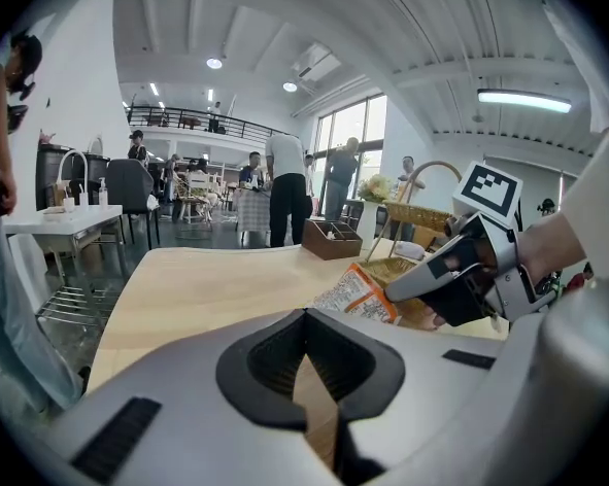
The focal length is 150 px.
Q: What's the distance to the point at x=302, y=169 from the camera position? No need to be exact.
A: 155 centimetres
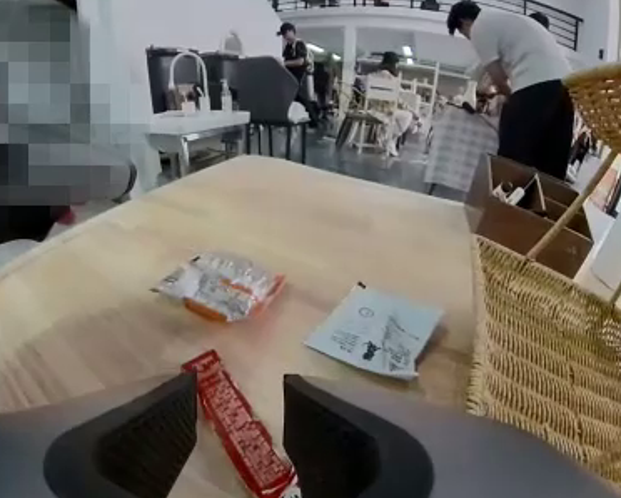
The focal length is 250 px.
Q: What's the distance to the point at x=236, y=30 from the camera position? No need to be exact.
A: 272 centimetres
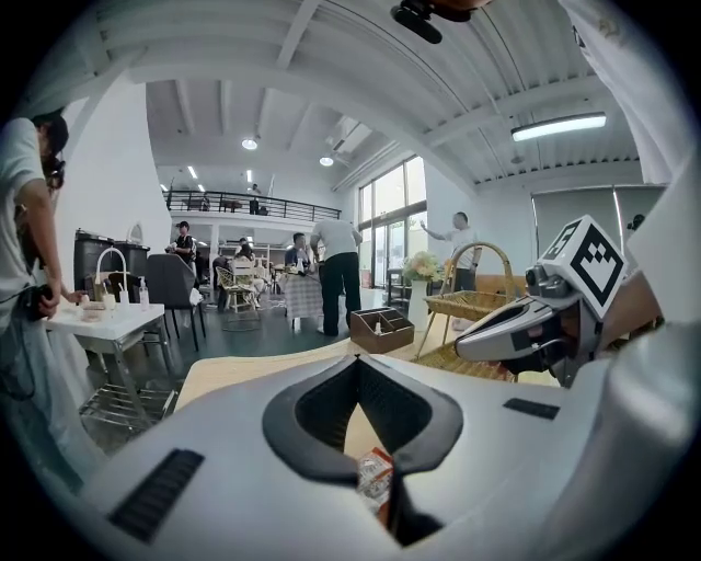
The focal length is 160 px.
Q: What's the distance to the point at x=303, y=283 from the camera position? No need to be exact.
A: 183 centimetres
